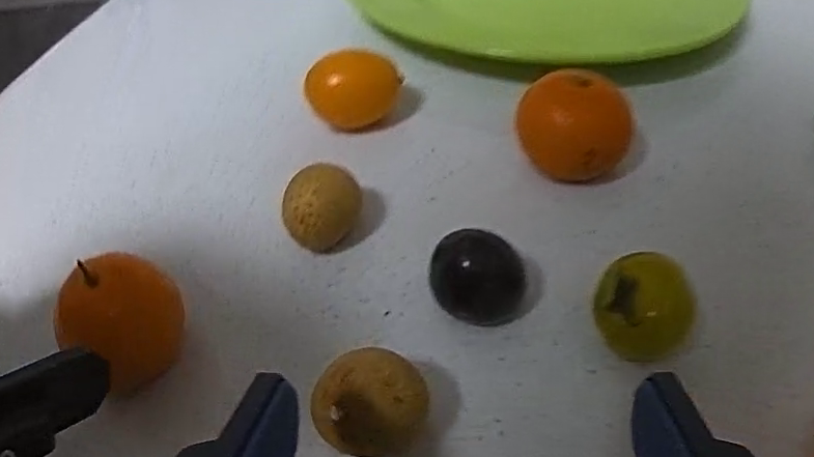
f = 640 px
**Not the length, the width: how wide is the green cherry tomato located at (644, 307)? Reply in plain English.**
Something like 0.027 m.

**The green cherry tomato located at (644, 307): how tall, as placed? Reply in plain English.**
It's 0.025 m tall.

